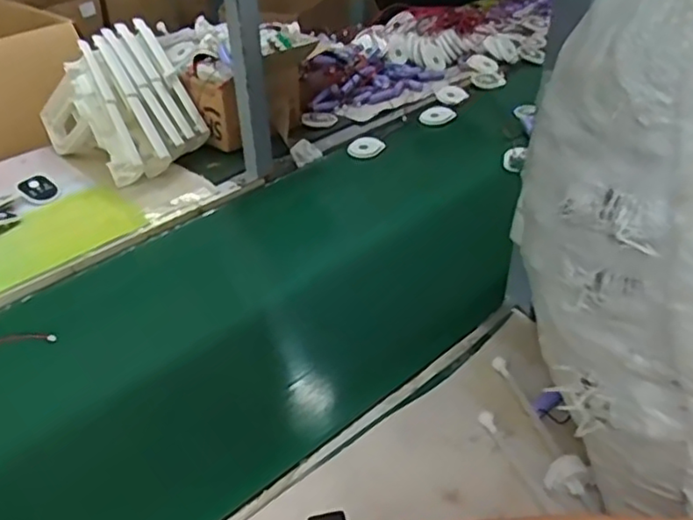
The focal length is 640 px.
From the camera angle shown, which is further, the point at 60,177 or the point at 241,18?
the point at 60,177

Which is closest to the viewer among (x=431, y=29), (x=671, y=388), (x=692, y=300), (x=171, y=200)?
(x=692, y=300)

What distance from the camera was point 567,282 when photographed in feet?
1.295

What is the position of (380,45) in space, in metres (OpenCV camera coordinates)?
(0.060, -0.396, 1.202)

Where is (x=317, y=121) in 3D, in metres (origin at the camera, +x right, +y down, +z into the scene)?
(-0.049, -0.223, 1.037)

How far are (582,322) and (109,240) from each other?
60.5cm

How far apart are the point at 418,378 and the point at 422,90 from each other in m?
0.674

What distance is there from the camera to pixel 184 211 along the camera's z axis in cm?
84.7

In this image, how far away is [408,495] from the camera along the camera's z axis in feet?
1.640

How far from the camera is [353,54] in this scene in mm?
1146

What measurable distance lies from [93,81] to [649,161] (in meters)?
0.781

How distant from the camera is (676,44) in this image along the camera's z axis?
294 millimetres

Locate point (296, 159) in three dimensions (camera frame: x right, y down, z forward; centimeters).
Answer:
(-7.5, -15.1, 96.0)

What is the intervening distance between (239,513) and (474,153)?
0.750m

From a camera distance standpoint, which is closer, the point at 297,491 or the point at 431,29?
the point at 297,491

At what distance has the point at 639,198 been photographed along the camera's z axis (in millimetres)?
332

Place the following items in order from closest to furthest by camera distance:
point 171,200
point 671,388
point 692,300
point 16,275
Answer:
point 692,300, point 671,388, point 16,275, point 171,200

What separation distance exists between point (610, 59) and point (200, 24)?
819mm

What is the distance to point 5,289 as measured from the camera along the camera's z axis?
71.6cm

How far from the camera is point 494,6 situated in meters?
1.533

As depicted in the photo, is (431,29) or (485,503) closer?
(485,503)

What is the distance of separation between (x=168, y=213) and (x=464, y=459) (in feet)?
1.672

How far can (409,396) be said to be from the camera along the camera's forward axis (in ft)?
1.895
